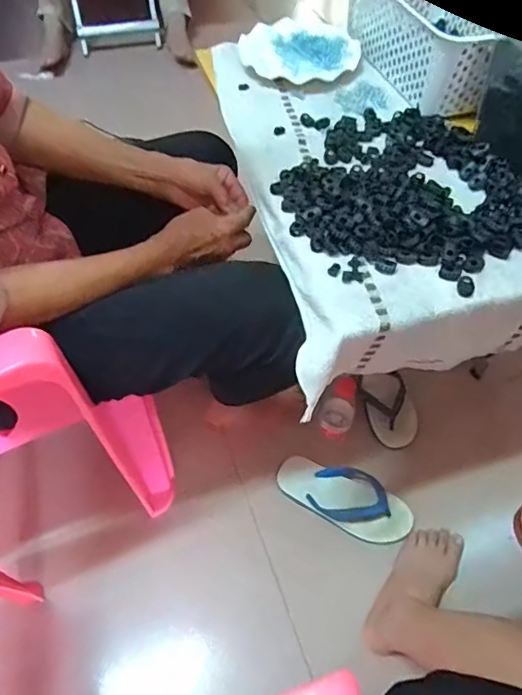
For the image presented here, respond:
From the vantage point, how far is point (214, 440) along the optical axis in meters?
0.95

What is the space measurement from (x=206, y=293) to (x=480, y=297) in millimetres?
283

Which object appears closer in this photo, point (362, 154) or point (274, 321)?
point (274, 321)

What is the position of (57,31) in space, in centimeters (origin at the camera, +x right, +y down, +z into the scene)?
(-62.0, -96.5, 156.1)

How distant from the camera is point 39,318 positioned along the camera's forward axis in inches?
20.64

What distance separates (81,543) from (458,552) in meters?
0.61

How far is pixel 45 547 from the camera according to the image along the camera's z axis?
83.1 centimetres

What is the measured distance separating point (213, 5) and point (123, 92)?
0.76 m

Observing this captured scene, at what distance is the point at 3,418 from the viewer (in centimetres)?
57.3

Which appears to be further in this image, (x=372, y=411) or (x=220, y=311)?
(x=372, y=411)

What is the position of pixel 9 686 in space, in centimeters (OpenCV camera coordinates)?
(-36.0, 48.5, 73.2)

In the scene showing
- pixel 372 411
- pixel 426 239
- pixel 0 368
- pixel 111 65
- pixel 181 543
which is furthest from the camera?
pixel 111 65

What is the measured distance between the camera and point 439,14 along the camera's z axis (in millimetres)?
815

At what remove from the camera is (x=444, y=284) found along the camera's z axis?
1.713 feet

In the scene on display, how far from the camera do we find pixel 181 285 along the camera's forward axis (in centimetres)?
54.9

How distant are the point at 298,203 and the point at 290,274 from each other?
86 millimetres

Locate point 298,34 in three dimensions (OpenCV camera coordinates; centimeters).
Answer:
(5.7, -47.7, 78.0)

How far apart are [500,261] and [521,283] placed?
3.2 cm

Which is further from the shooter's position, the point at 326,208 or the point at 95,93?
the point at 95,93

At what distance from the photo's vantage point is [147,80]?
5.560ft

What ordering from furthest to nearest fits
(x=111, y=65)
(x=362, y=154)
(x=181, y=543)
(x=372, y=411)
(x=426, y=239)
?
1. (x=111, y=65)
2. (x=372, y=411)
3. (x=181, y=543)
4. (x=362, y=154)
5. (x=426, y=239)

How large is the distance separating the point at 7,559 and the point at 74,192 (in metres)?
0.58

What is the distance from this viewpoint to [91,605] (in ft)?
2.65
